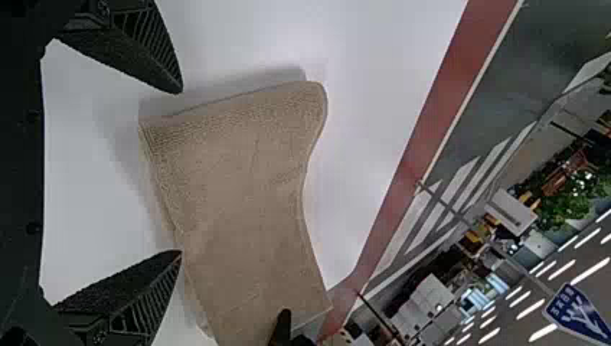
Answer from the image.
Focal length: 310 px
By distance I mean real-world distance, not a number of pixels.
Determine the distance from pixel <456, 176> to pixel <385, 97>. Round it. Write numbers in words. one hundred seventy-six inches
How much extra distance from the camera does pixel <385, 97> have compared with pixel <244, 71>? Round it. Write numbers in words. six inches
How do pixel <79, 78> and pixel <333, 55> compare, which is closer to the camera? pixel <79, 78>
